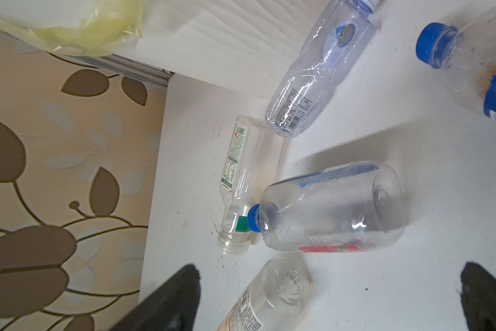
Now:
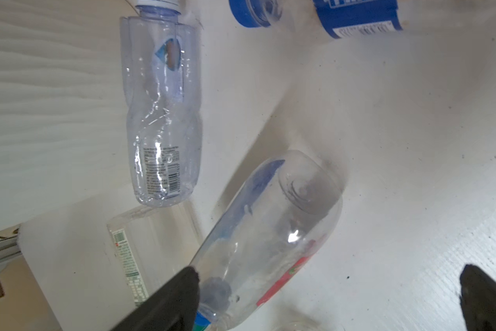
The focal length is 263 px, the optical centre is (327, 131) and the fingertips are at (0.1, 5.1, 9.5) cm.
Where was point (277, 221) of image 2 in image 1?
[354, 204]
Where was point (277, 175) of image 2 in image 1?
[373, 175]
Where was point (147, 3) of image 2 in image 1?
out of view
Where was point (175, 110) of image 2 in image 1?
[323, 76]
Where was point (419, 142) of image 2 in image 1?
out of view
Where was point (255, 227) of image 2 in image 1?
[333, 196]
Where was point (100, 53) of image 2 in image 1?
[306, 8]
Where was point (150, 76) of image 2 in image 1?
[324, 42]
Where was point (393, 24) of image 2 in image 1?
out of view
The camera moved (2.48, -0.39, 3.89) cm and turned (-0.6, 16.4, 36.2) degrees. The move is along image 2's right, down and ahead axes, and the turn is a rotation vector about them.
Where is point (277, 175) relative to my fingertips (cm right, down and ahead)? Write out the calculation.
In image 1: (373, 175)
Lens distortion: small
With the camera's turn undone = (373, 175) rotated by (0.6, -16.4, -36.2) degrees = (318, 159)
Parallax in x = 318 - 277 = 41 px
Pixels from centre = 318 - 327 = -9 px
Depth = (focal length * move right - pixels from centre * move ahead) / parallax = (263 * 2.48 - (-9) * 3.89) / 41 = (652.24 - (-35.01)) / 41 = 687.25 / 41 = 16.8 cm
Right of the camera ≈ -3.2 cm
Down from the camera ≈ 2.6 cm
From the fingertips = (right, down, depth) - fingertips = (-3.2, 2.6, 16.8) - (0.1, 5.1, 9.5) = (-3.3, -2.5, 7.3) cm
Would closing now pinch that exact spot? no
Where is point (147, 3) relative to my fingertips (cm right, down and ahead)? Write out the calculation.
In image 1: out of view, so can't triangulate
Depth ≈ 21.6 cm
Right of the camera ≈ -14.9 cm
Down from the camera ≈ -9.8 cm
From the fingertips = (right, down, depth) - fingertips = (-14.9, -9.8, 21.6) - (0.1, 5.1, 9.5) = (-15.0, -14.9, 12.1) cm
Would closing now pinch that exact spot? no
